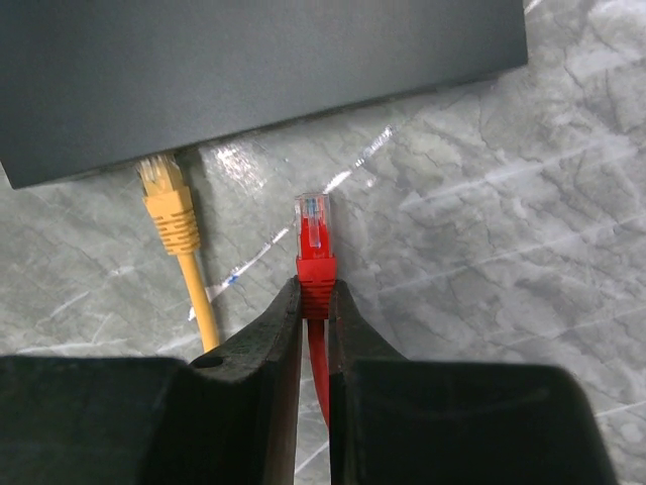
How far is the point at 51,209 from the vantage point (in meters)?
0.15

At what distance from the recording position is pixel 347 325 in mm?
97

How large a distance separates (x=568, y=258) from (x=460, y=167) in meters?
0.05

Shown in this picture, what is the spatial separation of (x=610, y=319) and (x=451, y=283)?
60 mm

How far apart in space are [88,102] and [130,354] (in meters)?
0.10

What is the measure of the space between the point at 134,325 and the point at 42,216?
0.06 m

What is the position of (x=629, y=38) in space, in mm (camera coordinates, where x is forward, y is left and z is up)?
(122, -93, 63)

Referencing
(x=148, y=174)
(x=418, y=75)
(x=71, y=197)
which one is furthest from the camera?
(x=71, y=197)

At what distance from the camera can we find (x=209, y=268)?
0.15 metres

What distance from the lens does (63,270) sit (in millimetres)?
160

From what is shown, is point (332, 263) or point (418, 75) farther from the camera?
point (332, 263)

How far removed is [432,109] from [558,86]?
0.133ft

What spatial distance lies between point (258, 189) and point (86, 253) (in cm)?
7.6

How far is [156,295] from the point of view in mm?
159

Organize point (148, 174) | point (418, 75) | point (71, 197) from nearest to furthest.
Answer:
point (418, 75), point (148, 174), point (71, 197)

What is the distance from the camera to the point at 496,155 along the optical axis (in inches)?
5.29

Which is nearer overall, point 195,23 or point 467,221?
point 195,23

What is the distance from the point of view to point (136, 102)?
4.55 inches

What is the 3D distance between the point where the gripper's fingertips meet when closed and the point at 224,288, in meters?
0.04

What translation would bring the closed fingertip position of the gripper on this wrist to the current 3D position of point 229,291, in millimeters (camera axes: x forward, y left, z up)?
(6, 34, -2)

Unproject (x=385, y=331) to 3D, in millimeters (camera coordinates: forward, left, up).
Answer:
(154, -21, -36)

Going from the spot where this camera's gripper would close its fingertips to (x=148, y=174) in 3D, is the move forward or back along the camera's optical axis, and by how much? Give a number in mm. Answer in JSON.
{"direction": "back", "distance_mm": 20}

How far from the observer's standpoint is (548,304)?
14.6 centimetres

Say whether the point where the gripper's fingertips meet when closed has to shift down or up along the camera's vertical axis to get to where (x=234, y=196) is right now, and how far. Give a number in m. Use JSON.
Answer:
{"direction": "up", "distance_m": 0.035}

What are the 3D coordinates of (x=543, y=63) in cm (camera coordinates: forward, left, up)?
(12.6, -6.8, 5.7)

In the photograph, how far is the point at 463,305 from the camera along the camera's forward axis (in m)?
0.15

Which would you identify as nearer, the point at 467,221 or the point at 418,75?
the point at 418,75
